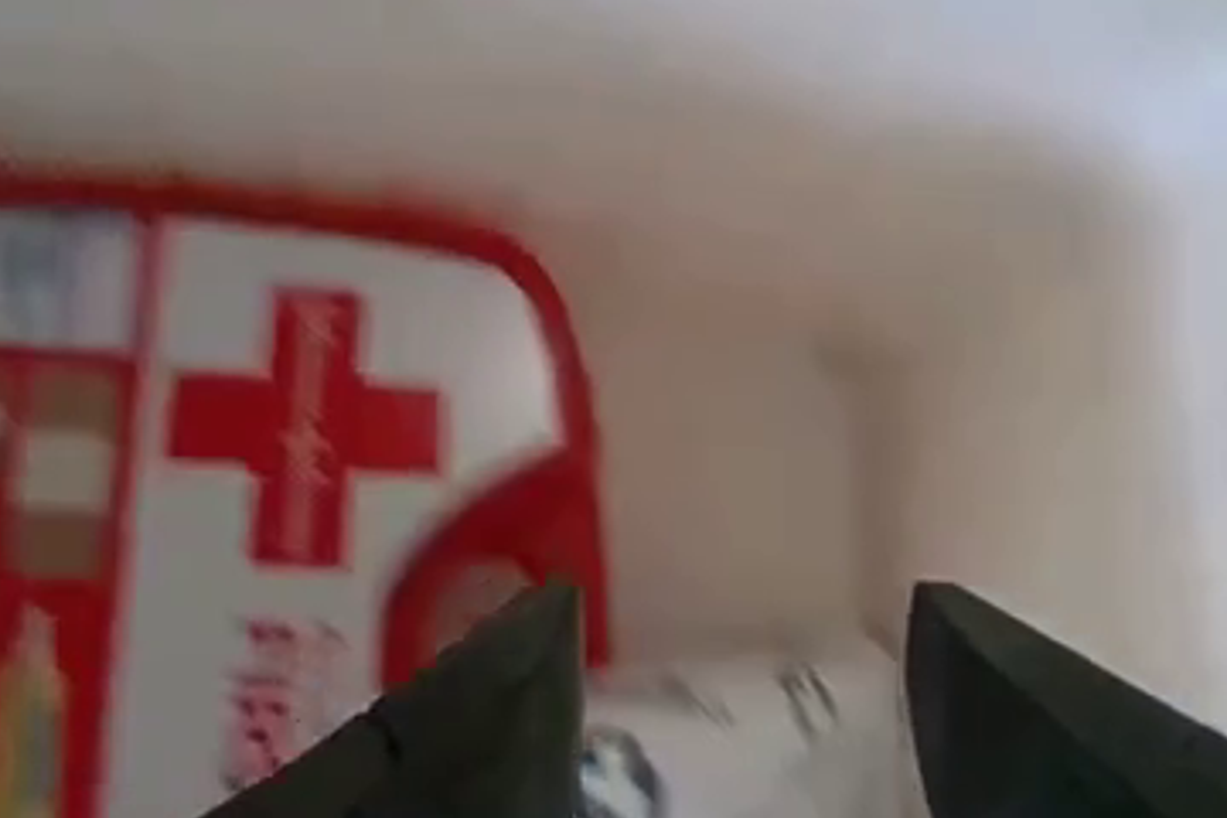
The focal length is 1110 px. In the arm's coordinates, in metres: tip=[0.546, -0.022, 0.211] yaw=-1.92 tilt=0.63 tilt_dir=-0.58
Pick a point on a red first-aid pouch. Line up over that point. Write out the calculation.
Red first-aid pouch: at (301, 519)
Spot straight below the gripper: (637, 683)
Gap right in the image: about -0.063 m
Gap up in the image: about 0.031 m
Image right, in the arm's axes = (cos(yaw), sin(yaw)) = (cos(-1.92), sin(-1.92)) = (-0.342, -0.940)
Image up, in the arm's axes = (-sin(yaw), cos(yaw)) = (0.940, -0.342)
Move = gap right * image right + gap up * image up = -0.063 * (-0.342, -0.940) + 0.031 * (0.940, -0.342) = (0.051, 0.049) m
Target = tip + move = (0.546, -0.022) + (0.051, 0.049) = (0.597, 0.027) m
Distance to move = sqrt(0.051^2 + 0.049^2) = 0.071 m
Lined up before the move (within 0.02 m)? 0.071 >= 0.02, so no
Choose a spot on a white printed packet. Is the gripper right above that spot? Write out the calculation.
White printed packet: at (707, 812)
Spot straight below the gripper: (637, 683)
Gap right in the image: about 0.013 m
Gap up in the image: about -0.022 m
Image right, in the arm's axes = (cos(yaw), sin(yaw)) = (cos(-1.92), sin(-1.92)) = (-0.342, -0.940)
Image up, in the arm's axes = (-sin(yaw), cos(yaw)) = (0.940, -0.342)
Move = gap right * image right + gap up * image up = 0.013 * (-0.342, -0.940) + (-0.022) * (0.940, -0.342) = (-0.025, -0.005) m
Target = tip + move = (0.546, -0.022) + (-0.025, -0.005) = (0.521, -0.027) m
Distance to move = sqrt((-0.025)^2 + (-0.005)^2) = 0.025 m
Lined up (within 0.02 m)? 0.025 >= 0.02, so no
